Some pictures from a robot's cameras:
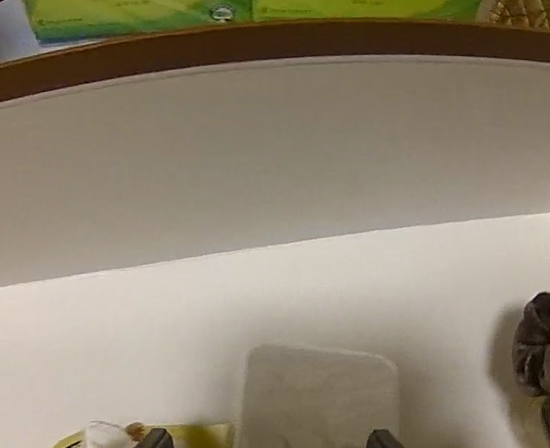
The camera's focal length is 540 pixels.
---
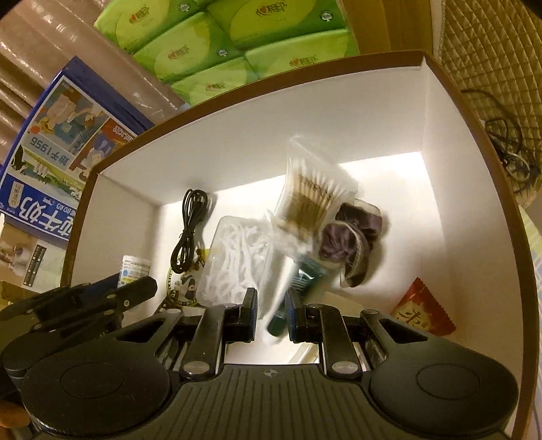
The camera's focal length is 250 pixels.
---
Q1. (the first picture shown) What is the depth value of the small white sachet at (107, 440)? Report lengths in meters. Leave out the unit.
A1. 0.188

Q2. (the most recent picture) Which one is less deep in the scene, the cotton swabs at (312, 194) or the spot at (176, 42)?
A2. cotton swabs at (312, 194)

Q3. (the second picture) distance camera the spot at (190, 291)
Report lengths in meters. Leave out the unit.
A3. 0.253

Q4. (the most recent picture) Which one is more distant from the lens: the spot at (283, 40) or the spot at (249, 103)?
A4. spot at (283, 40)

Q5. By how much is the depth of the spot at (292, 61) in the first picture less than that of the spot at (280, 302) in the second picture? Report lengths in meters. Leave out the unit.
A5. 0.065

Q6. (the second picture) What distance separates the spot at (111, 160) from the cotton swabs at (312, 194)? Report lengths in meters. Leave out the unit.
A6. 0.213

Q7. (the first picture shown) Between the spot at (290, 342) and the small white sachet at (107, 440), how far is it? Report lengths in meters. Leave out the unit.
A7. 0.083

